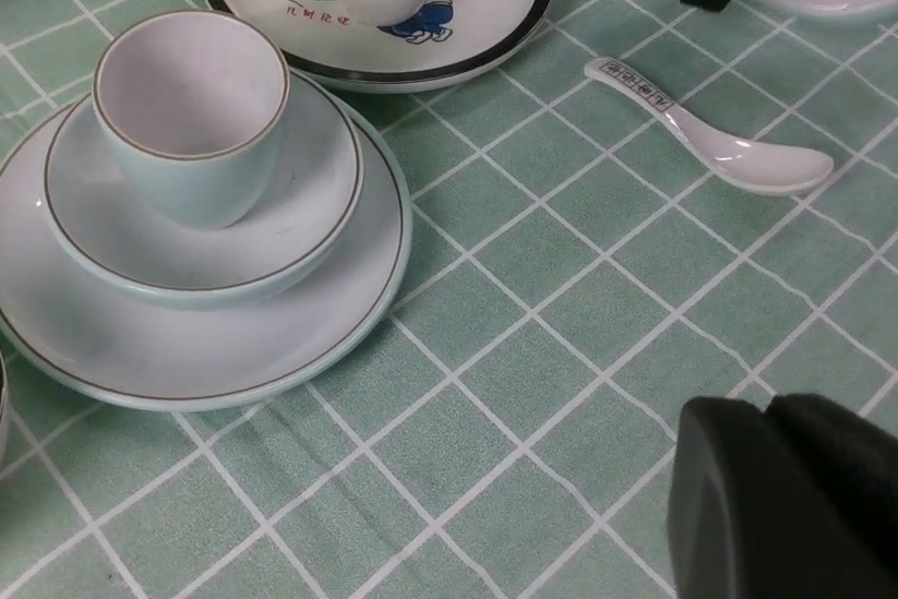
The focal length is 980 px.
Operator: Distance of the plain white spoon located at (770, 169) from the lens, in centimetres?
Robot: 45.7 cm
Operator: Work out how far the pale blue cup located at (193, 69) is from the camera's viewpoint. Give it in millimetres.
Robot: 397 mm
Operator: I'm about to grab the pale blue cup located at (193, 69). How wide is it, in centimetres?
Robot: 6.9 cm
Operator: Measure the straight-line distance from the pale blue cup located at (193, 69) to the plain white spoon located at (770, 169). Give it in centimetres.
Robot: 26.5 cm
